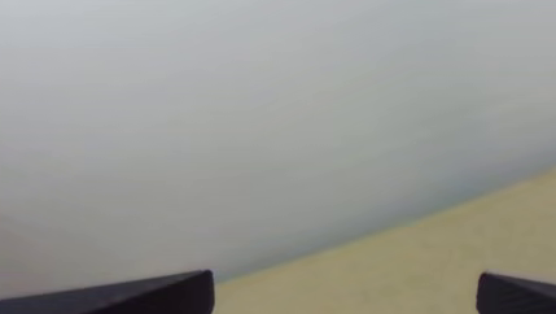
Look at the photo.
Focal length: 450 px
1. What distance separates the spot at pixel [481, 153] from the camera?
23 inches
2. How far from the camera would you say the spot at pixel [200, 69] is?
22 inches
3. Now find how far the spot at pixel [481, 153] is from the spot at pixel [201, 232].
16 inches
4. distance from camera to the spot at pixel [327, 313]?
14 inches
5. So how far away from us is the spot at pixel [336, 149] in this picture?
23 inches
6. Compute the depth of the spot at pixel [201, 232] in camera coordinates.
23 inches
